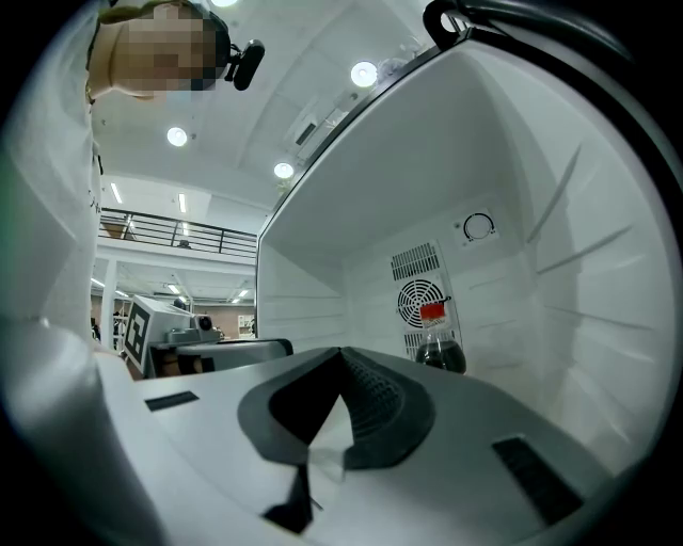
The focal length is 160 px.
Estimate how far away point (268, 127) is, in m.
2.49
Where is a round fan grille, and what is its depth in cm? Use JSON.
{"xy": [418, 292], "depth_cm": 25.7}
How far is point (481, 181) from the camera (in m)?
0.17
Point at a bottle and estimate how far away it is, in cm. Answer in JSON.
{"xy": [434, 351], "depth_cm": 15.7}
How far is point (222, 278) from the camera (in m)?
4.28
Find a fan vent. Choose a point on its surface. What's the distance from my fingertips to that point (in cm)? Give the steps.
Where the fingertips would meet: pixel (332, 344), depth ≈ 10.7 cm
Fan vent: pixel (418, 260), depth ≈ 27.4 cm
Ahead = object depth - fingertip depth = 27.4 - 10.7 = 16.7 cm
Right of the fingertips ≈ 14.5 cm
Down from the fingertips ≈ -6.7 cm
Total distance = sqrt(ahead^2 + right^2 + down^2) = sqrt(16.7^2 + 14.5^2 + (-6.7)^2) = 23.1 cm
